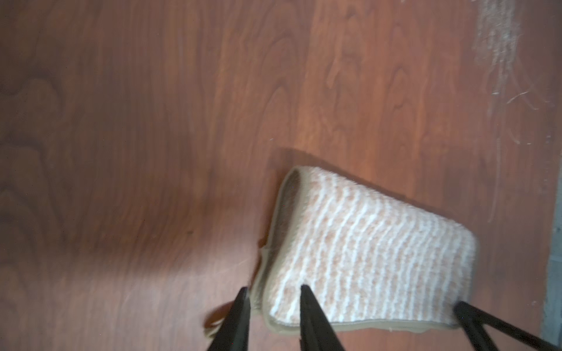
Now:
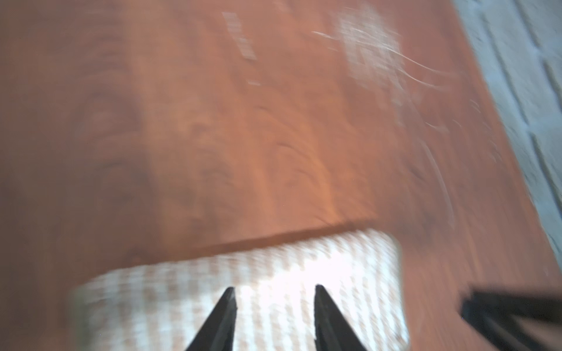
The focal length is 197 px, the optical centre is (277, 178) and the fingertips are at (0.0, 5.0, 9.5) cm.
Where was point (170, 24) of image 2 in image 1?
out of view
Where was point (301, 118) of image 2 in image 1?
[424, 57]
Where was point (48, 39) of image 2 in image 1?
out of view
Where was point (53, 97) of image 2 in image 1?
out of view
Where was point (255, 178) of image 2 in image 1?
[376, 83]
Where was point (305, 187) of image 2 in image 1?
[406, 117]
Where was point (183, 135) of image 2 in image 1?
[341, 9]
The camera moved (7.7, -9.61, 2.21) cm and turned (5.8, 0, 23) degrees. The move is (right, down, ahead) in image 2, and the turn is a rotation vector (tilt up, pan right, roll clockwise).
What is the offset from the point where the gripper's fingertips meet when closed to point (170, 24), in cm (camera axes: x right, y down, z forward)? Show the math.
In image 1: out of view, so can't triangulate
Depth by eye ≈ 17.4 cm
Right of the camera ≈ -9.5 cm
Down from the camera ≈ -12.8 cm
From the fingertips = (right, down, depth) - fingertips = (-9.5, -12.8, 17.4) - (0.0, 5.0, 9.5) = (-9.5, -17.8, 7.9) cm
Is that point where the fingertips would close? no
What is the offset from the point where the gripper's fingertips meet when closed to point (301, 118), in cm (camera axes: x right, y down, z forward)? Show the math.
In image 1: (424, 57)
Lens distortion: small
With the camera's turn undone = (424, 57) rotated by (-5.8, 0, -23) degrees = (363, 39)
Disparity in y = 39 - 118 = -79 px
Pixels from centre = 39 - 178 = -139 px
Depth = (focal length * move down - pixels from centre * move ahead) / disparity = (197 * (-9.61) - (-139) * 2.21) / (-79) = (-1893.17 - (-307.19)) / (-79) = -1585.98 / (-79) = 20.1 cm
Right of the camera ≈ 2.5 cm
Down from the camera ≈ -5.7 cm
From the fingertips = (right, down, depth) - fingertips = (2.5, -5.7, 20.1) - (0.0, 5.0, 9.5) = (2.5, -10.7, 10.6) cm
Is that point where the fingertips would close? no
